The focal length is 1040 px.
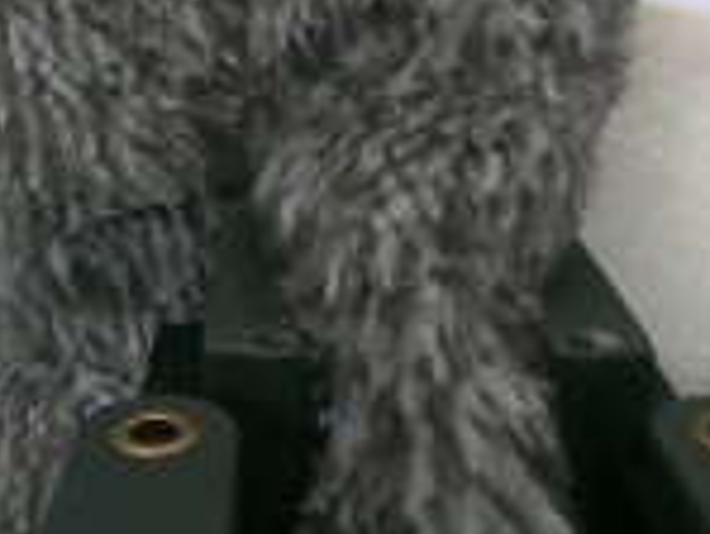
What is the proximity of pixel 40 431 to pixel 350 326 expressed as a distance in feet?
0.12

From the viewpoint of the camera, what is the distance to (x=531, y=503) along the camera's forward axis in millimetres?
74

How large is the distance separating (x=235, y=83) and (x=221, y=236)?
1.5 centimetres

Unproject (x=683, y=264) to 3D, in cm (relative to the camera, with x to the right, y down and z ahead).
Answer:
(3.1, 0.0, 10.1)

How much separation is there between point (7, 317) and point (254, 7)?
40 millimetres

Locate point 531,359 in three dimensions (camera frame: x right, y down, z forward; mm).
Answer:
(13, 7, 81)

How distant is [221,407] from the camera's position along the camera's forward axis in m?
0.08

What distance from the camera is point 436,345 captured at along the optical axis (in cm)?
7.8

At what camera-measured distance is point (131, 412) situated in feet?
0.25

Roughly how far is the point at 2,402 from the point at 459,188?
52mm

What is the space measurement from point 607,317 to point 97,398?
0.157 ft

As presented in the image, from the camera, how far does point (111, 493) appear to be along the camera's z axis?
6.7cm

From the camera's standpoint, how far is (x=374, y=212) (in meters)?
0.08

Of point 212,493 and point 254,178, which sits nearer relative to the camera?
point 212,493

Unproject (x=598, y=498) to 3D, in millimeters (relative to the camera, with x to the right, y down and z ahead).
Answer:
(18, 17, 80)

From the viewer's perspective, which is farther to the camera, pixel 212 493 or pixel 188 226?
pixel 188 226

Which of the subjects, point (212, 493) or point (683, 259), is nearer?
point (212, 493)

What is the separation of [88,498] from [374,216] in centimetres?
3.1

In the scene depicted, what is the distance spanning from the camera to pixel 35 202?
98 millimetres

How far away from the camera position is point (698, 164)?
0.11m

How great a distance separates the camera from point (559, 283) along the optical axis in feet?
0.29
